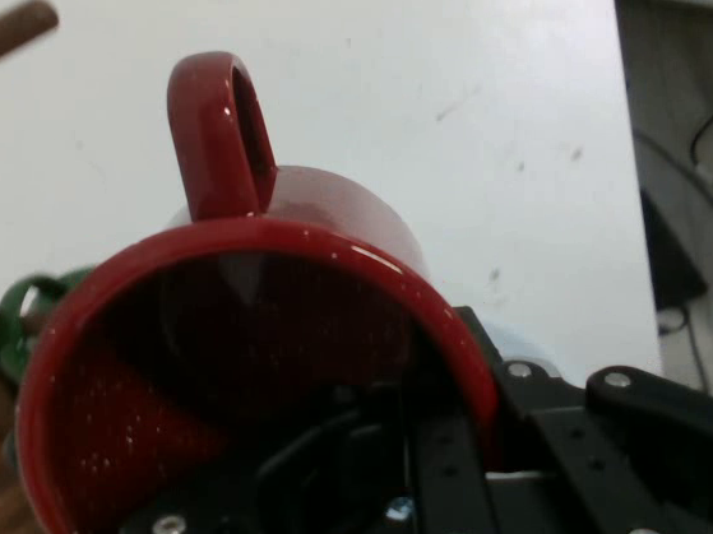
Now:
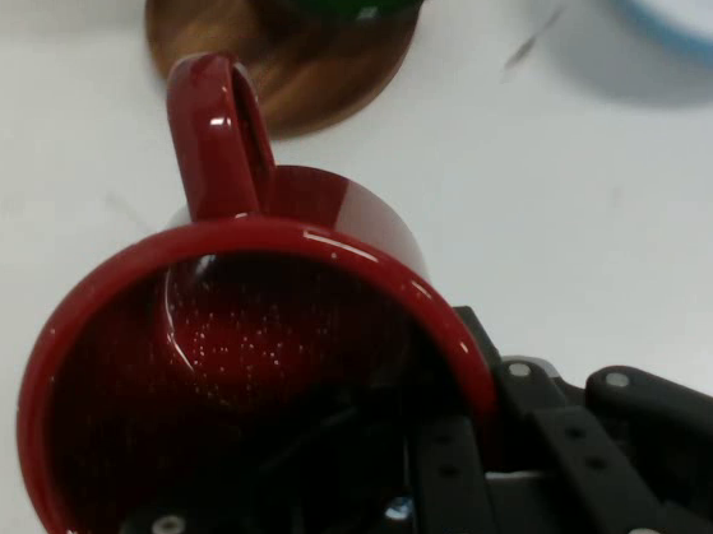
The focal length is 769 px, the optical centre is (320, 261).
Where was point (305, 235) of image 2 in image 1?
moved
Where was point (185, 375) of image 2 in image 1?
moved
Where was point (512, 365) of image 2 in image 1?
on the gripper
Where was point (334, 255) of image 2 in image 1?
moved
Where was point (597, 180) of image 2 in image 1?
out of view
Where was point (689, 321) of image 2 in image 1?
out of view
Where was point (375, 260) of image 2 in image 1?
moved
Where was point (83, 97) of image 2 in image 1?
out of view
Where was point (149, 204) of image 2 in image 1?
out of view
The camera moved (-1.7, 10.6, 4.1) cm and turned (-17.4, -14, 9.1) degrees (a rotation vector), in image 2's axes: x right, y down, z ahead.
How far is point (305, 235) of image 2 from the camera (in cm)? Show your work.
Same point in image 1: it moved, so can't triangulate
Depth ≈ 13.3 cm
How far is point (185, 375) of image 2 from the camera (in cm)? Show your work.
Same point in image 1: it moved, so can't triangulate
Depth ≈ 20.4 cm
